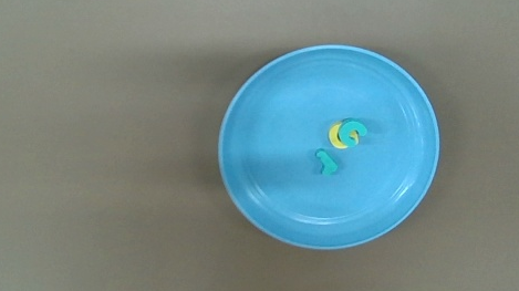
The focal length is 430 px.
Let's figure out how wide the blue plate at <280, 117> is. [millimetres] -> 197 millimetres
